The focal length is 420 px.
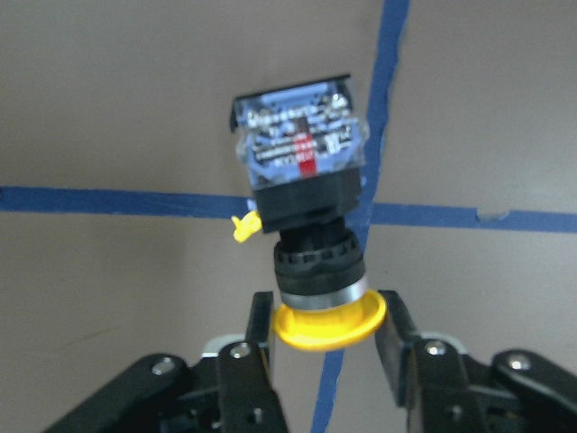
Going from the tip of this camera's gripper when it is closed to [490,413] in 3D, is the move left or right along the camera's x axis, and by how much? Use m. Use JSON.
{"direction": "right", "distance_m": 0.034}

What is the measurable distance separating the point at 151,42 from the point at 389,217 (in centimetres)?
14.1

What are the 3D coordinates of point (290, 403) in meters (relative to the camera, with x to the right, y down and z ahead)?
(-0.003, 0.128, 0.286)

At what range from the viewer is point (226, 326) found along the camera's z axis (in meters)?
0.24

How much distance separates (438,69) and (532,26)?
4.6 centimetres

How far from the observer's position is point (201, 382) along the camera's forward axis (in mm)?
107

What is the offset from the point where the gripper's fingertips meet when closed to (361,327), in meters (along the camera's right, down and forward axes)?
(0.009, -0.004, -0.028)

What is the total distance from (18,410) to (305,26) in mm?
257

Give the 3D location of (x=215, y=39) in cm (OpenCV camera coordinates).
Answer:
(-3.0, -6.7, 16.0)

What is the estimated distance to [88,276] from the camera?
0.665ft

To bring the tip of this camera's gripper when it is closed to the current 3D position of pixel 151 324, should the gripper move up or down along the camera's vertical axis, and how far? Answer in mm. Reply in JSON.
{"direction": "down", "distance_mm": 20}

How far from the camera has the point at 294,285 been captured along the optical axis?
0.419 ft

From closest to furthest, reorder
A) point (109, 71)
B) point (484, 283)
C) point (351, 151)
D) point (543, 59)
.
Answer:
point (351, 151) < point (109, 71) < point (543, 59) < point (484, 283)

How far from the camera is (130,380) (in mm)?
101

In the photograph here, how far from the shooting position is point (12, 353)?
21.6 cm

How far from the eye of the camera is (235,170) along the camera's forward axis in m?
0.19

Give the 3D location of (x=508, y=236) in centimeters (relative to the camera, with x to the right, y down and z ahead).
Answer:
(12.7, 1.3, 25.2)

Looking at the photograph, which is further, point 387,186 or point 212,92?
point 387,186

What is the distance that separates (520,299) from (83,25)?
0.29m

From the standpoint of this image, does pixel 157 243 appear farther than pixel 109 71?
Yes

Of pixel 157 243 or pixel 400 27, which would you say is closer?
pixel 400 27

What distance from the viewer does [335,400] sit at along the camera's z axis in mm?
295

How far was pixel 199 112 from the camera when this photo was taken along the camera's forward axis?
0.17 meters

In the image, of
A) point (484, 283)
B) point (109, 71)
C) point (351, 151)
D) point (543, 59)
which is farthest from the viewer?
point (484, 283)

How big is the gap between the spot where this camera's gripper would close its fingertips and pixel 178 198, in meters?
0.09

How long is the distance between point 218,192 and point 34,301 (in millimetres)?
105

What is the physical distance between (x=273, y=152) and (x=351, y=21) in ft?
0.28
